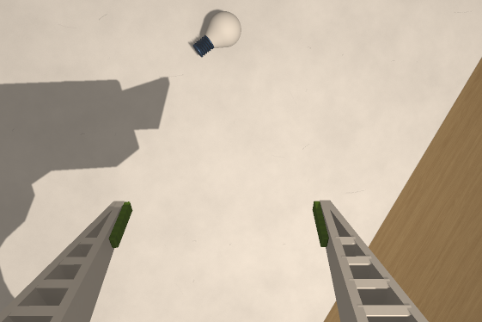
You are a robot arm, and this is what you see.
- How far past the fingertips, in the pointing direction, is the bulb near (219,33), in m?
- 0.269m
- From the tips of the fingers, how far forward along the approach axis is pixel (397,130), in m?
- 0.282m
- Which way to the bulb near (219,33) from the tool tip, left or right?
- Left
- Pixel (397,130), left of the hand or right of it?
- Right
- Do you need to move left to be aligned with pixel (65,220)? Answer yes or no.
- Yes
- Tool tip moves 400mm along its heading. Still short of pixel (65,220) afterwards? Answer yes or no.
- No
